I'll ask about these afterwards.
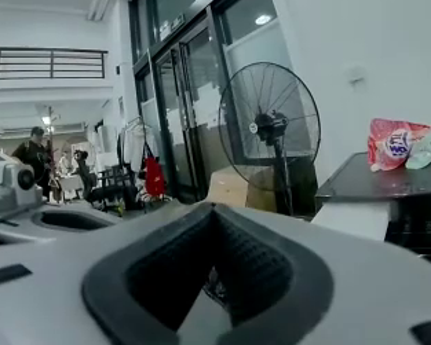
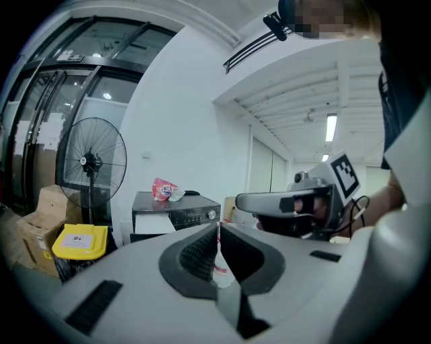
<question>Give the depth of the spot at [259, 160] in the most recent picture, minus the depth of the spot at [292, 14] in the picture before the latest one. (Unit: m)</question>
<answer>1.75m</answer>
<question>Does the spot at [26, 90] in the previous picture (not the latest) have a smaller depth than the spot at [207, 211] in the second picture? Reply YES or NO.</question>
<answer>NO</answer>
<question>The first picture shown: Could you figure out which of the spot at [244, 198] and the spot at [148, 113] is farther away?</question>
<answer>the spot at [148, 113]</answer>
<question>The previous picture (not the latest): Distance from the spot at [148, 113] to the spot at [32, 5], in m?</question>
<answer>approx. 4.34m</answer>
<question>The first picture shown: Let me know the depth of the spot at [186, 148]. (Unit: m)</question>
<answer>approx. 3.05m</answer>
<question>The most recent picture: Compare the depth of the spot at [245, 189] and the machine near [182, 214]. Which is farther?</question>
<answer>the spot at [245, 189]</answer>
